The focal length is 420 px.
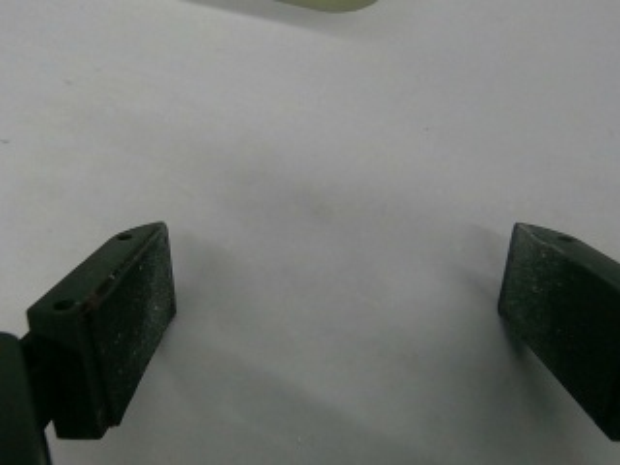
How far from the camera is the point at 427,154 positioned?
0.123 metres

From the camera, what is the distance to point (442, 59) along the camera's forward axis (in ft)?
0.461

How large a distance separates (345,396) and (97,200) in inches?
3.27

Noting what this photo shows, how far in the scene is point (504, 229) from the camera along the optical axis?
113mm

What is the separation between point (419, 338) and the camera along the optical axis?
99mm

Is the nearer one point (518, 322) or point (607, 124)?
point (518, 322)

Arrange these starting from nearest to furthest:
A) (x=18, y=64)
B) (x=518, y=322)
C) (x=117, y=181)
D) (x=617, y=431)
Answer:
(x=617, y=431) < (x=518, y=322) < (x=117, y=181) < (x=18, y=64)

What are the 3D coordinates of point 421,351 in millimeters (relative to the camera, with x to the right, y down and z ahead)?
(26, 28, 98)

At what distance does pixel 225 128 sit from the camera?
0.413ft

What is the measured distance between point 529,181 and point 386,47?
65 millimetres

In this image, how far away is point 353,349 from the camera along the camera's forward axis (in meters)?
0.098

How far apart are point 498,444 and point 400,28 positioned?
0.428ft

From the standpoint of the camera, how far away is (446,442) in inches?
3.52

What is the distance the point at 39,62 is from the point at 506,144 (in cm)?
15.2

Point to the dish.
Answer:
(328,4)

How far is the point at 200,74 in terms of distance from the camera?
0.446 feet

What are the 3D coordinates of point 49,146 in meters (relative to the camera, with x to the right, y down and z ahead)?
(-0.077, -0.026, 0.122)
